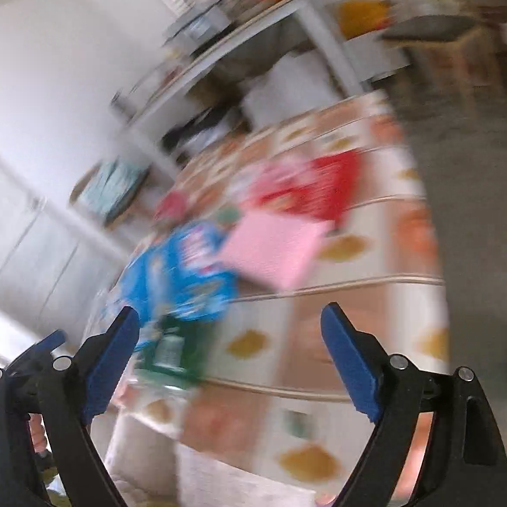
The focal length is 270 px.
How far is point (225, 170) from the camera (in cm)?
57.8
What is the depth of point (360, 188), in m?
0.27
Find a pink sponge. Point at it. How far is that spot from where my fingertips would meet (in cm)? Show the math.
Where the fingertips would meet: pixel (229, 313), depth ≈ 12.9 cm
Pink sponge: pixel (270, 249), depth ≈ 26.9 cm
Forward = object depth - fingertip depth = 26.9 - 12.9 = 14.0 cm
Right of the fingertips ≈ 4.3 cm
Down from the fingertips ≈ -2.7 cm
Total distance = sqrt(forward^2 + right^2 + down^2) = sqrt(14.0^2 + 4.3^2 + (-2.7)^2) = 14.9 cm
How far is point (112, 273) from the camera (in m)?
1.93
